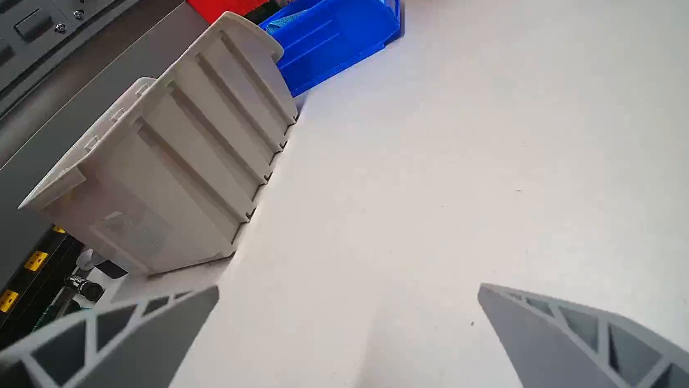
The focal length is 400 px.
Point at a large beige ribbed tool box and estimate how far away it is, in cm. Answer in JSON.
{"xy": [158, 185], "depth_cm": 26.2}
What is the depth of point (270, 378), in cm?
19.9
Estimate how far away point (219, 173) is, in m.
0.312
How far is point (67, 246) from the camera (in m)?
0.516
